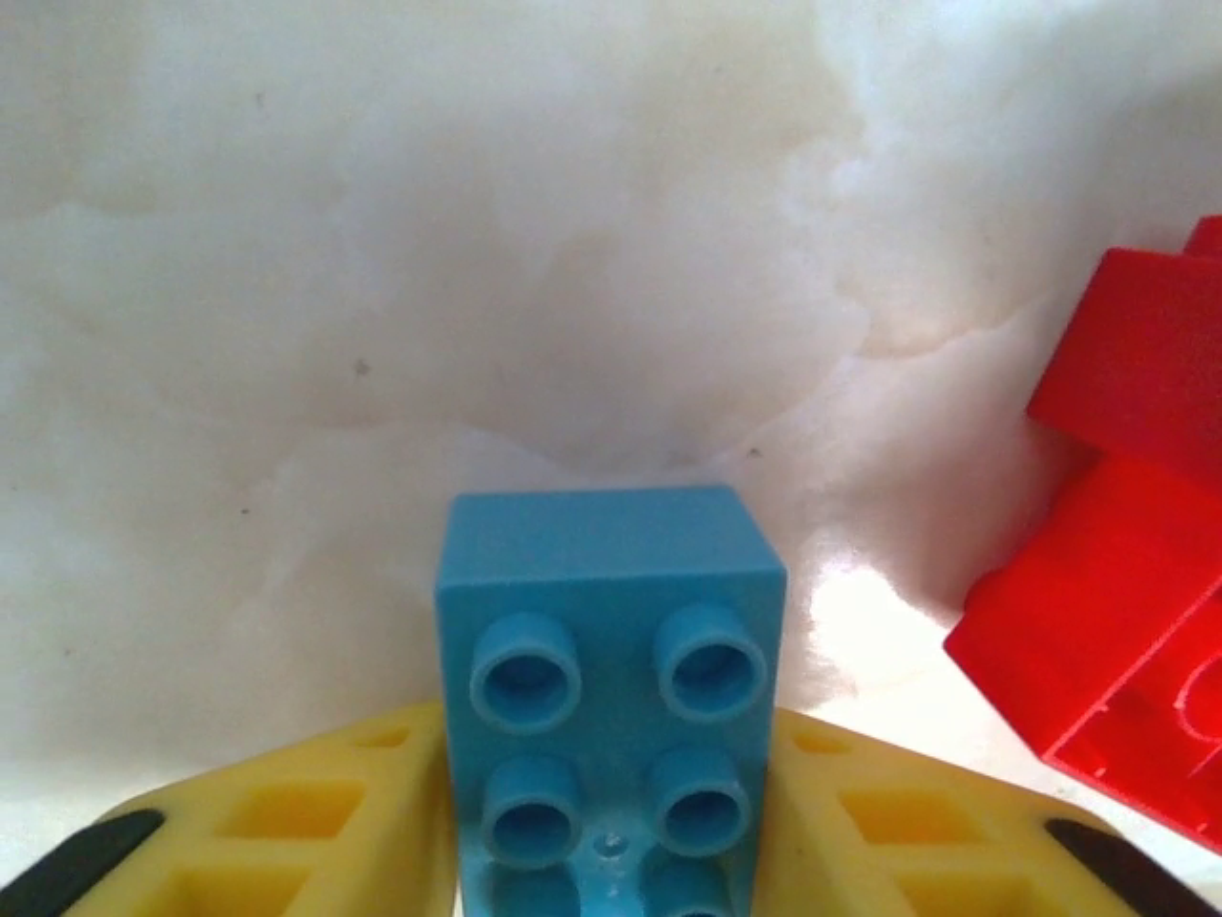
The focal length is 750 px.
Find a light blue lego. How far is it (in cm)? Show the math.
Location: (608, 619)
Endpoints: (445, 702), (772, 702)
Apparent size = 772 - 445 = 327 px
Real size ≈ 3.1 cm
Distance = focal length × real size / apparent size = 750 × 3.1 / 327 = 7.1 cm
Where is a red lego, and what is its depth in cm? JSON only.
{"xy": [1089, 639], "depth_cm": 7.2}
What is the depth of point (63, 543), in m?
0.080
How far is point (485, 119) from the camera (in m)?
0.069
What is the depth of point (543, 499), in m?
0.081
